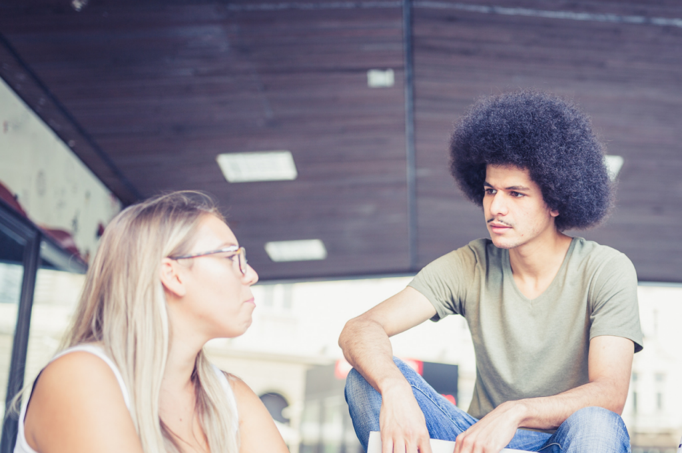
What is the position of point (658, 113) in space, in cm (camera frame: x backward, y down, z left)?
(-442, -78, -220)

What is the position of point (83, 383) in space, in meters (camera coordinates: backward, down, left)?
(-1.17, 0.29, 0.47)

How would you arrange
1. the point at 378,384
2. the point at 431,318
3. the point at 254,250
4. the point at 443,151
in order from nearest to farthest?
the point at 378,384 < the point at 431,318 < the point at 443,151 < the point at 254,250

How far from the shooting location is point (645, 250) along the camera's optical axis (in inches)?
264

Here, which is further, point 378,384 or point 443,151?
point 443,151

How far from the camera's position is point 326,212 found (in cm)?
622

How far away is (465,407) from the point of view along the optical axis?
7.21 metres

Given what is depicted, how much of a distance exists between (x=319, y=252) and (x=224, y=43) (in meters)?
3.81

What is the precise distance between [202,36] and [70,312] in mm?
2792

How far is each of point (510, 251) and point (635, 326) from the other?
1.40 feet

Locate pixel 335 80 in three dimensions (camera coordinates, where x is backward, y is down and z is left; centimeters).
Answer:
(-423, -96, 4)

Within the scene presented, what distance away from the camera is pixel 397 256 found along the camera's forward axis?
736 cm

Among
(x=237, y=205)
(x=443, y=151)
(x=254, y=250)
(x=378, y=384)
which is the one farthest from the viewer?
(x=254, y=250)

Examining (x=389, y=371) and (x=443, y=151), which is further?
(x=443, y=151)

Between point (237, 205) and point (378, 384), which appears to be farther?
point (237, 205)

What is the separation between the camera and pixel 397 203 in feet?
19.6

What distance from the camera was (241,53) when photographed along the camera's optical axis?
3.84 m

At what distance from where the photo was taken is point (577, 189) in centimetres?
203

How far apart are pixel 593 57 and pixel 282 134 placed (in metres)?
2.22

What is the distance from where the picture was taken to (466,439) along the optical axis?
133 cm

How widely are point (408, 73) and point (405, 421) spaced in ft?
10.5

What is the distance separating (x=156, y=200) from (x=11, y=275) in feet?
10.3

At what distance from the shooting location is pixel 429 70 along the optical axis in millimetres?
4176
